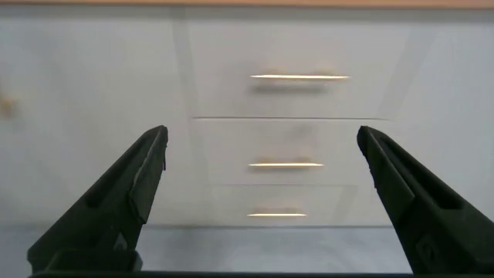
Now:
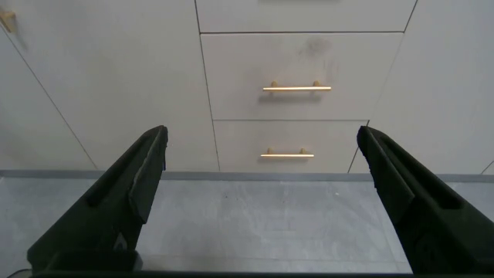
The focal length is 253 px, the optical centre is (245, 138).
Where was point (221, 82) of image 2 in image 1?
[209, 167]
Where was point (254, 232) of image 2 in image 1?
out of view
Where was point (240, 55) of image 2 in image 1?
[228, 147]
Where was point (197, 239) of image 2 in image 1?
out of view
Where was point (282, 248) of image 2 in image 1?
out of view
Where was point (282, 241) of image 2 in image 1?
out of view
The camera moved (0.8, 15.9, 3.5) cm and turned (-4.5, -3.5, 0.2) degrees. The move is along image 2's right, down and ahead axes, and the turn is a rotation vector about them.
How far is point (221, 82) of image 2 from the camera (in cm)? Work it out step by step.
Match in image 1: (209, 167)
Lens distortion: small
Corrected for the turn = (209, 167) rotated by (4.5, 3.5, -0.2) degrees = (225, 147)
Parallax in y = 147 − 82 = 65 px
Pixels from centre = 147 − 138 = 9 px
Depth = (focal length × move down − pixels from centre × move ahead) / parallax = (253 × 15.9 − 9 × 3.5) / 65 = (4022.7 − 31.5) / 65 = 3991.2 / 65 = 61.4 cm
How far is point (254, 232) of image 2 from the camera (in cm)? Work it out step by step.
Match in image 1: out of view, so can't triangulate
Depth ≈ 75.7 cm
